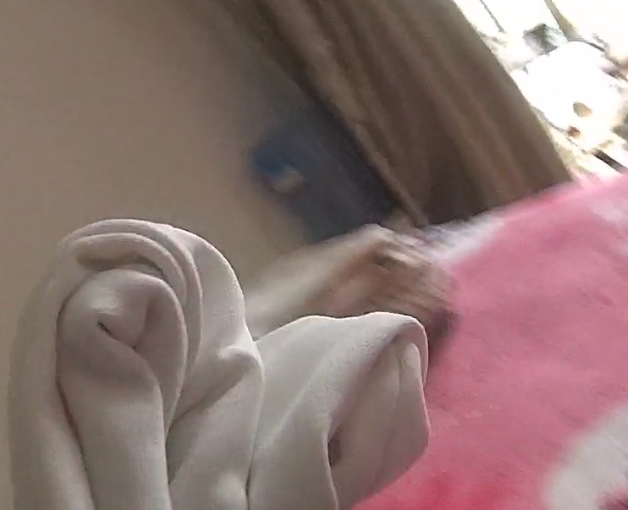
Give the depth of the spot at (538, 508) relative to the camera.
1.1 feet.
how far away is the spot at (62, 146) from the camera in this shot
4.8 feet.
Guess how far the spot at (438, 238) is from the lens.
2.9 feet.
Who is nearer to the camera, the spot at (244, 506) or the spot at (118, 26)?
The spot at (244, 506).
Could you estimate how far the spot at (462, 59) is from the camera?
5.2 feet.
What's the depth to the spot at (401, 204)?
5.9 feet.
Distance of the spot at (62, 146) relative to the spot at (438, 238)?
3.3 feet.
